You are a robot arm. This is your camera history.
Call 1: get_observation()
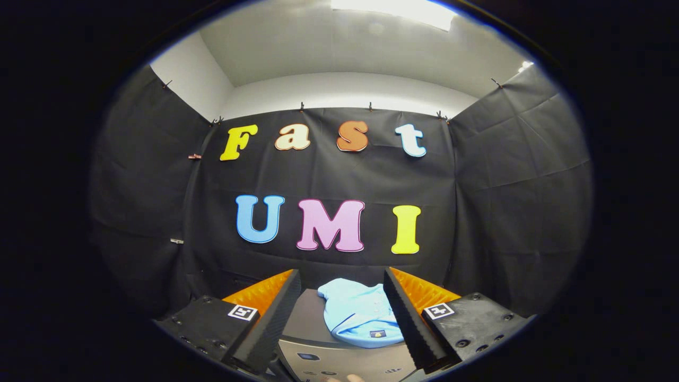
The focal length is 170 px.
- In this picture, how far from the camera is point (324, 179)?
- 95.0 centimetres
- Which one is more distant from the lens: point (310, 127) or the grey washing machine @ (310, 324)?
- point (310, 127)
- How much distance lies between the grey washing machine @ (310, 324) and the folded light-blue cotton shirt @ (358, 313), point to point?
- 11.5 centimetres
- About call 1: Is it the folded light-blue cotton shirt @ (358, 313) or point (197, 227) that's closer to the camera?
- the folded light-blue cotton shirt @ (358, 313)
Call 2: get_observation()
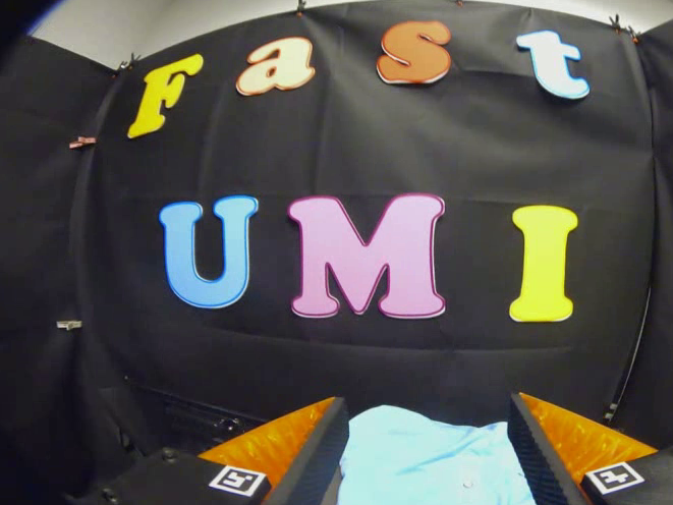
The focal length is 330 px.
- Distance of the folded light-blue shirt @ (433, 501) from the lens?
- 22.7 centimetres
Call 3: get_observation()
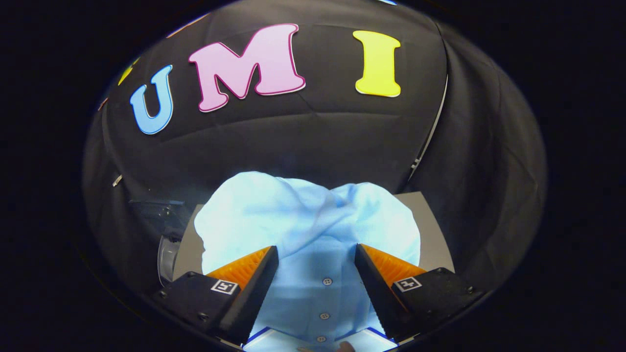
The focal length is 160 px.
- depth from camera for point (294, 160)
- 55.8 centimetres
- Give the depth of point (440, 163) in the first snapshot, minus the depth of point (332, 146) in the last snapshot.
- 39.8 centimetres
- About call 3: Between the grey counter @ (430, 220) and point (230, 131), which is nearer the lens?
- the grey counter @ (430, 220)
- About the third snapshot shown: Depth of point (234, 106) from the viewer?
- 40.6 centimetres
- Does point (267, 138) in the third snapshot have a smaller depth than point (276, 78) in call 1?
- yes
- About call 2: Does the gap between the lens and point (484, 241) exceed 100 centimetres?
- no
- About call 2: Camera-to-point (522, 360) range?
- 62.0 centimetres
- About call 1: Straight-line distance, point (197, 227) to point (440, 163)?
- 167.5 centimetres
